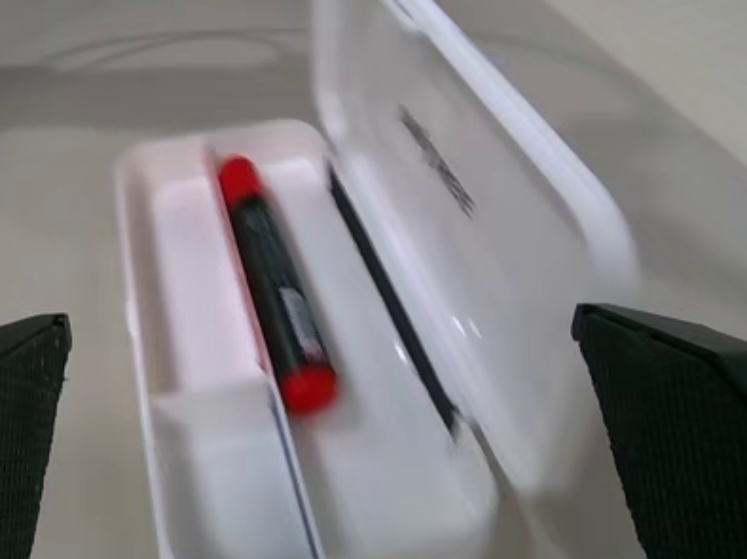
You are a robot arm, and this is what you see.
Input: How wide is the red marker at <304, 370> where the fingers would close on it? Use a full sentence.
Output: In reality, the red marker at <304, 370> is 1.5cm wide.
